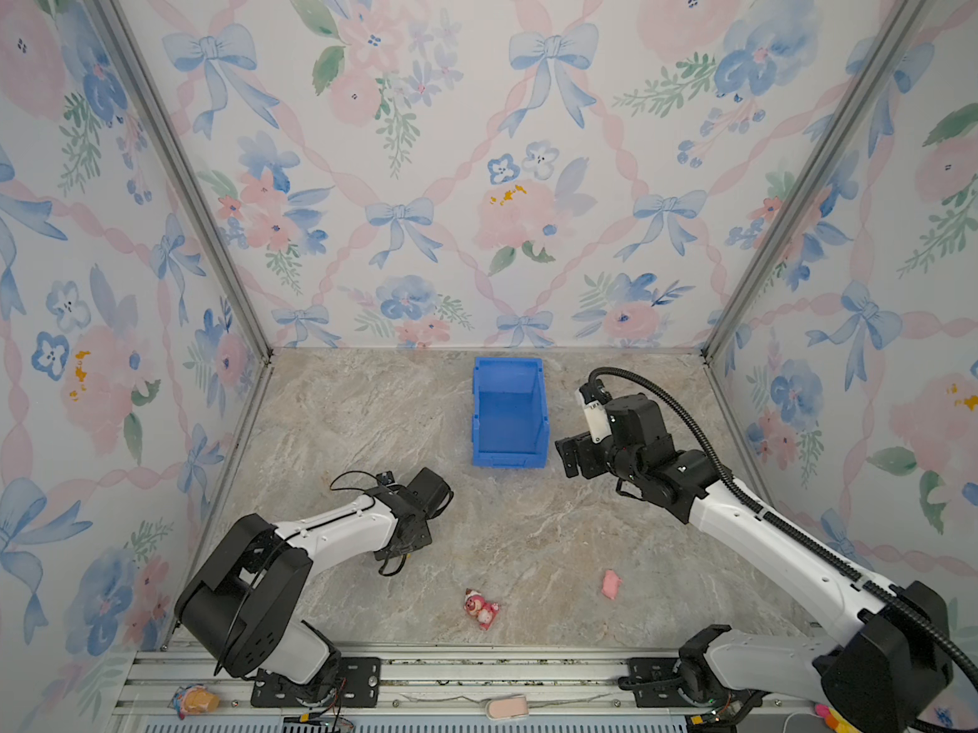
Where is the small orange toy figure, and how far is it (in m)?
(195, 698), 0.714 m
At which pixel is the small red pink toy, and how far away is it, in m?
(485, 611), 0.795 m
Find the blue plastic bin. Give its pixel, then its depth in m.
(502, 386), 1.109 m
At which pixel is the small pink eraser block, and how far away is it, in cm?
(611, 583), 83.7 cm
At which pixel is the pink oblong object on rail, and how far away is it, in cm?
(507, 708), 71.3 cm
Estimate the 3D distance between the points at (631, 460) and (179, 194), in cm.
94.1
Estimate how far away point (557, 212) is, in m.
0.971
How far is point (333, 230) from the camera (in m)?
1.004
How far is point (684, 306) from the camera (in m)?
1.150
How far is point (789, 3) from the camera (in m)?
0.710
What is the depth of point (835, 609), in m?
0.430
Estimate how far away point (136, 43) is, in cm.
74.0
